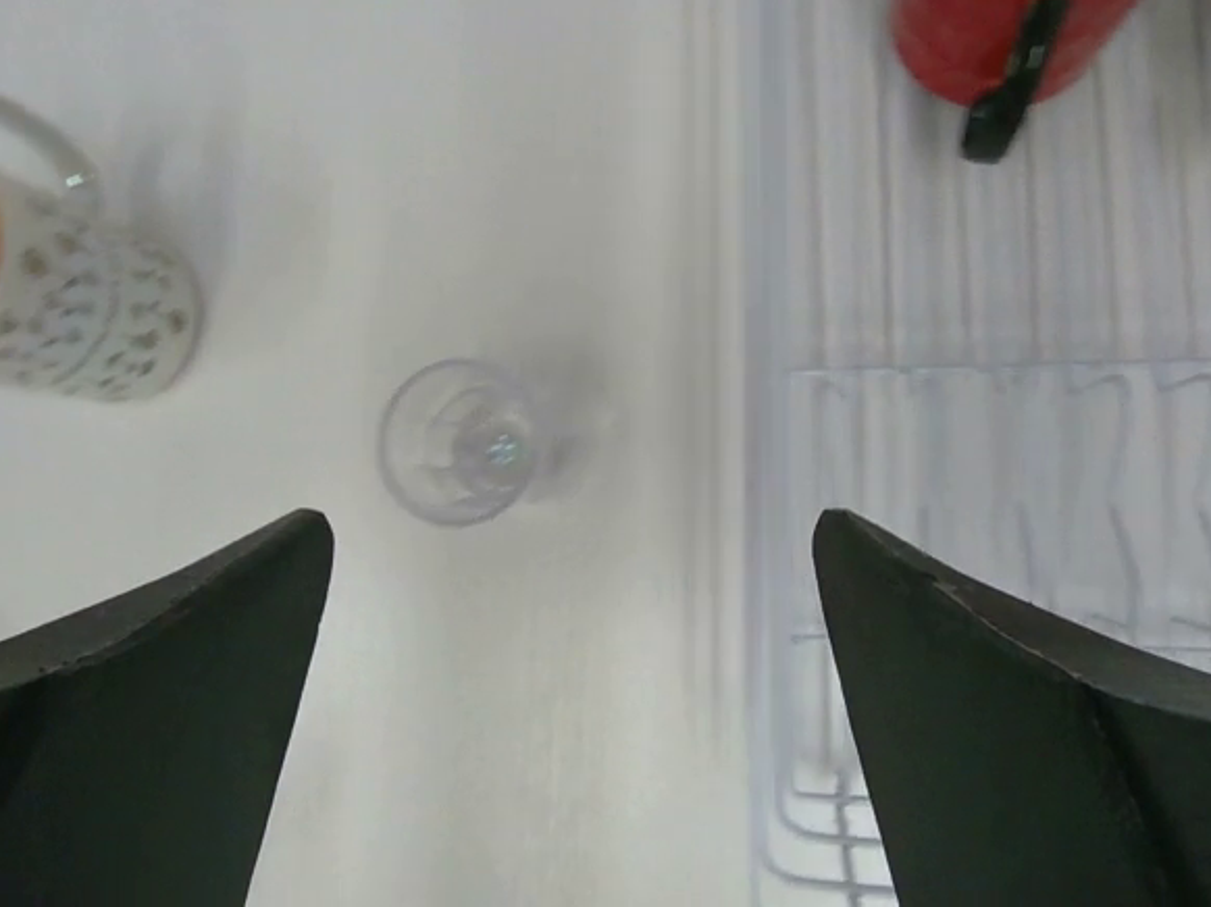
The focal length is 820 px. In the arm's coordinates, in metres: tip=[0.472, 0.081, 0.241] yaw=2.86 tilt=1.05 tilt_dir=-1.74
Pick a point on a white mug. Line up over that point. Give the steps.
White mug: pixel (46, 298)
Going straight down, the gripper lands at: (667, 542)
Error right in the image ≈ -0.237 m
Error up in the image ≈ 0.093 m
Image right, in the arm's axes = (cos(yaw), sin(yaw)) = (cos(2.86), sin(2.86)) = (-0.961, 0.278)
Image up, in the arm's axes = (-sin(yaw), cos(yaw)) = (-0.278, -0.961)
Move = error right × image right + error up × image up = -0.237 × (-0.961, 0.278) + 0.093 × (-0.278, -0.961) = (0.202, -0.155) m
Target = tip + move = (0.472, 0.081) + (0.202, -0.155) = (0.674, -0.074) m
Length of the move = √(0.202² + (-0.155)²) = 0.255 m
Already lined up (within 0.02 m)? 0.255 ≥ 0.02, so no
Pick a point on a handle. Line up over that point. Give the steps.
Handle: pixel (995, 117)
Going straight down, the gripper lands at: (667, 542)
Error right in the image ≈ 0.127 m
Error up in the image ≈ 0.152 m
Image right, in the arm's axes = (cos(yaw), sin(yaw)) = (cos(2.86), sin(2.86)) = (-0.961, 0.278)
Image up, in the arm's axes = (-sin(yaw), cos(yaw)) = (-0.278, -0.961)
Move = error right × image right + error up × image up = 0.127 × (-0.961, 0.278) + 0.152 × (-0.278, -0.961) = (-0.164, -0.111) m
Target = tip + move = (0.472, 0.081) + (-0.164, -0.111) = (0.308, -0.030) m
Length of the move = √((-0.164)² + (-0.111)²) = 0.198 m
Already lined up (within 0.02 m)? 0.198 ≥ 0.02, so no
